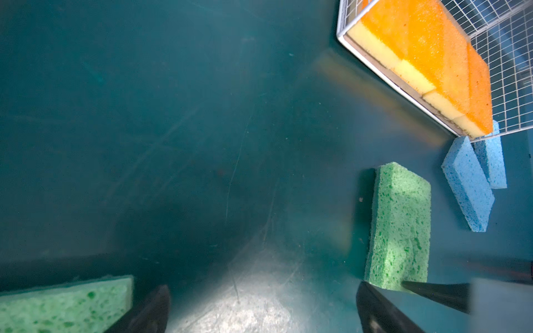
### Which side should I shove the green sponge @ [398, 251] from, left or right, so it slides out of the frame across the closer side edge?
left

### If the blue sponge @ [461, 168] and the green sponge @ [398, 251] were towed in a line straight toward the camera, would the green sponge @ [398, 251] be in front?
yes

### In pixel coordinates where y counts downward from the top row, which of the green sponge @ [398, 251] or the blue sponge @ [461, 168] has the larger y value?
the green sponge

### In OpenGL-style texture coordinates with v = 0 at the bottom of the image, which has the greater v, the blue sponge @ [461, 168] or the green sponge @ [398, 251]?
the blue sponge

